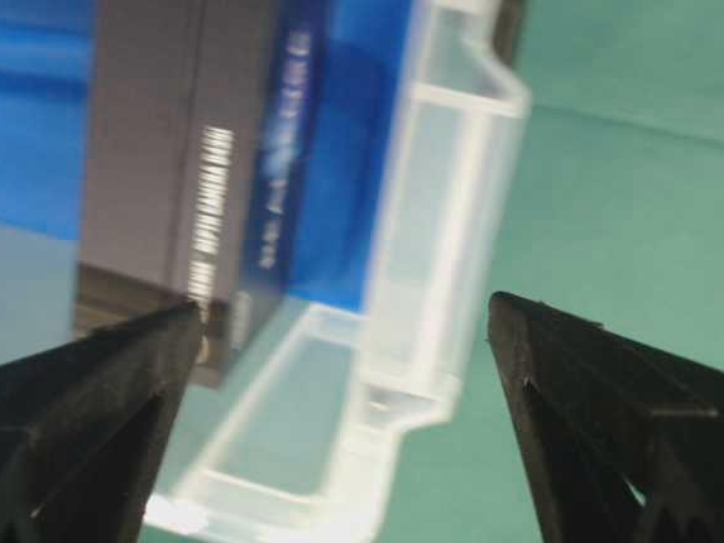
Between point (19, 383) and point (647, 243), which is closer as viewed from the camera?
point (19, 383)

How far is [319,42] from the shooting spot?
0.960 feet

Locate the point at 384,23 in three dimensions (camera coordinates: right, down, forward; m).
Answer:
(0.008, -0.092, 0.306)

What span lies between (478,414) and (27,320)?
8.91 inches

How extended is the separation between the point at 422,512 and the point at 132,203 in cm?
22.9

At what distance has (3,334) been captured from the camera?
411 millimetres

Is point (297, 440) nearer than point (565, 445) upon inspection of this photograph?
No

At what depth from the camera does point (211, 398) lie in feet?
0.888

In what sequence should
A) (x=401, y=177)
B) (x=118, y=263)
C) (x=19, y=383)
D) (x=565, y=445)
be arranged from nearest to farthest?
(x=19, y=383)
(x=565, y=445)
(x=401, y=177)
(x=118, y=263)

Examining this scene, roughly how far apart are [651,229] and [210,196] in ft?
0.636

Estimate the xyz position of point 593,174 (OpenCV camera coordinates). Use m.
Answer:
(0.095, -0.040, 0.342)

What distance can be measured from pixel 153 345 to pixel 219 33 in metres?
0.126

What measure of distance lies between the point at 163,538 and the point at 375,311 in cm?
28.6

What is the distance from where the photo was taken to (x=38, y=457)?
0.093 metres

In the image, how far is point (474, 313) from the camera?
368 mm

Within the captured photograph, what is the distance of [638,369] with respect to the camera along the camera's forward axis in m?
0.108

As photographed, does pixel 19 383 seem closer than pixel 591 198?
Yes

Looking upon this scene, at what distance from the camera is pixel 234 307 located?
0.256 metres

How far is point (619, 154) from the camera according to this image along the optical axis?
0.338 metres

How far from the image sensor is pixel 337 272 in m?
0.338

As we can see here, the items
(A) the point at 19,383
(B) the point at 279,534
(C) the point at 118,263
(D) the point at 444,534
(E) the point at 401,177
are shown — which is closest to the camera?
(A) the point at 19,383

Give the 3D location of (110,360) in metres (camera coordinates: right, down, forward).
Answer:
(-0.036, 0.013, 0.115)

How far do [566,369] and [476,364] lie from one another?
25.7 centimetres
